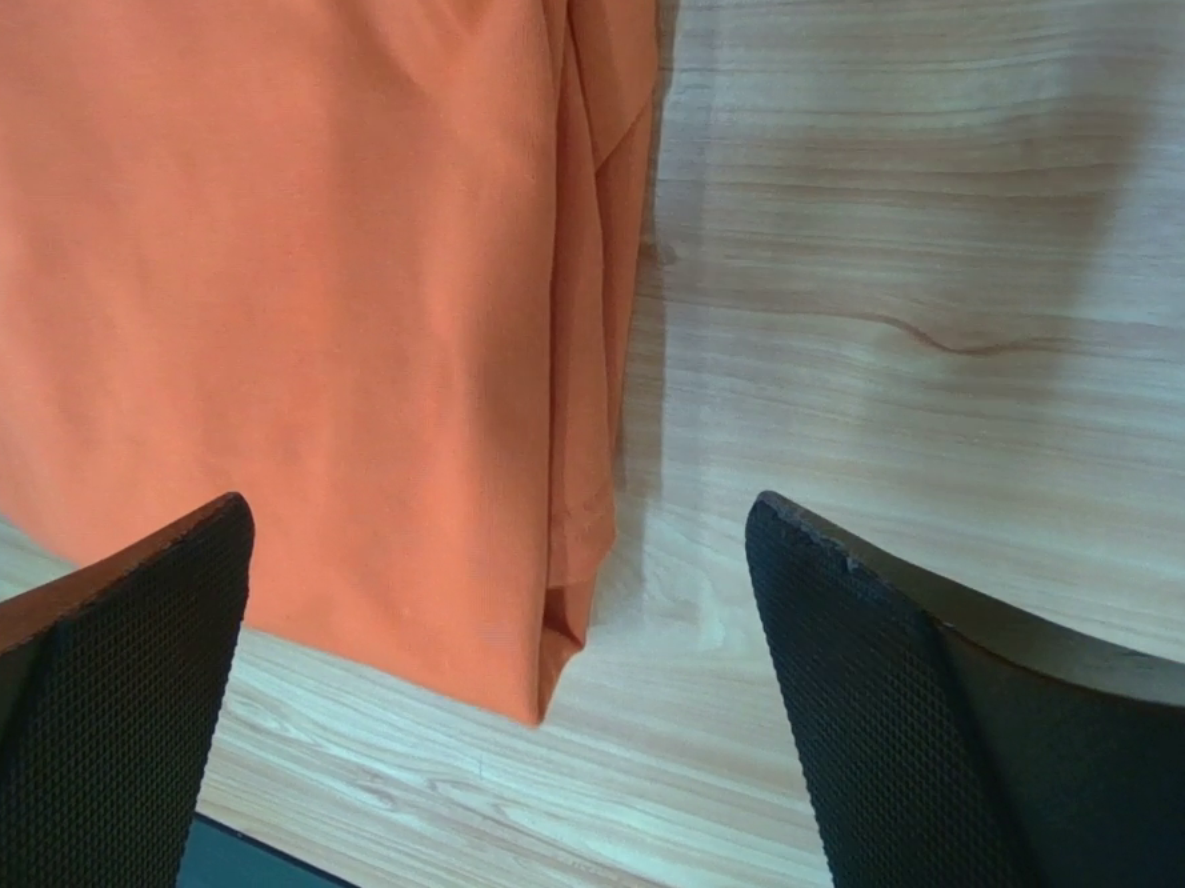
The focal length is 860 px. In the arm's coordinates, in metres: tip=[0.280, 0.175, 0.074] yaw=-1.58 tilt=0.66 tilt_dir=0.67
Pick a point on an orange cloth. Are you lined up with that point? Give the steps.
Orange cloth: pixel (236, 163)
Spot straight below the gripper: (588, 423)
Error right in the picture ≈ -0.077 m
Error up in the picture ≈ 0.052 m
Picture right, in the arm's axes = (cos(yaw), sin(yaw)) = (cos(-1.58), sin(-1.58)) = (-0.009, -1.000)
Picture up, in the arm's axes = (-sin(yaw), cos(yaw)) = (1.000, -0.009)
Move = error right × picture right + error up × picture up = -0.077 × (-0.009, -1.000) + 0.052 × (1.000, -0.009) = (0.053, 0.077) m
New position = tip + move = (0.280, 0.175) + (0.053, 0.077) = (0.333, 0.252) m
Length of the move = √(0.053² + 0.077²) = 0.093 m
Lined up (within 0.02 m)? 0.093 ≥ 0.02, so no
